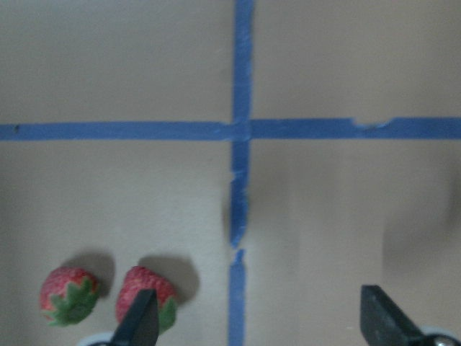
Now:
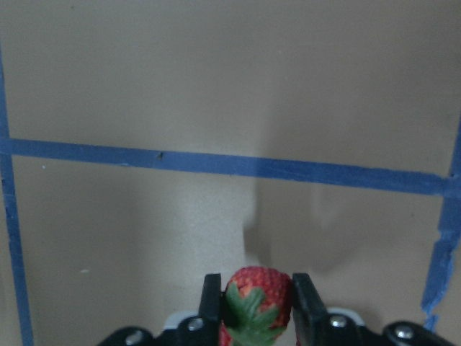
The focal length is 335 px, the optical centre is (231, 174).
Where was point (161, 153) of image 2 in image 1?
[17, 126]
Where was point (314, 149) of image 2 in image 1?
[130, 111]
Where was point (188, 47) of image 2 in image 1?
[29, 35]
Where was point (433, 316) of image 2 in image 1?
[240, 249]
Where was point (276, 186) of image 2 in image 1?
[106, 145]
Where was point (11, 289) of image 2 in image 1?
out of view
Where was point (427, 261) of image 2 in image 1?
[228, 199]
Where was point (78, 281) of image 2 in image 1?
out of view
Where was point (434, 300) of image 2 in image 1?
[238, 236]
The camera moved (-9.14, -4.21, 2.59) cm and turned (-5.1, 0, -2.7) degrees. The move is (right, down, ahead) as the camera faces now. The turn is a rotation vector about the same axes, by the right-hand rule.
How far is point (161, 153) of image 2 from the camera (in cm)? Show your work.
Match in image 1: (17, 126)
Lens distortion: small
Without the rotation = (17, 126) rotated by (5.1, 0, 2.7) degrees = (16, 85)
Shift in x = 16 - 161 = -145 px
Pixels from centre = 16 - 231 = -215 px
Depth = (focal length * move right - pixels from centre * move ahead) / shift = (335 * (-9.14) - (-215) * 2.59) / (-145) = (-3061.9 - (-556.85)) / (-145) = -2505.05 / (-145) = 17.3 cm
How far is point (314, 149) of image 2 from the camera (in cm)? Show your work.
Match in image 1: (130, 111)
Lens distortion: small
Without the rotation = (130, 111) rotated by (5.1, 0, 2.7) degrees = (132, 75)
Shift in x = 132 - 314 = -182 px
Pixels from centre = 132 - 231 = -99 px
Depth = (focal length * move right - pixels from centre * move ahead) / shift = (335 * (-9.14) - (-99) * 2.59) / (-182) = (-3061.9 - (-256.41)) / (-182) = -2805.49 / (-182) = 15.4 cm
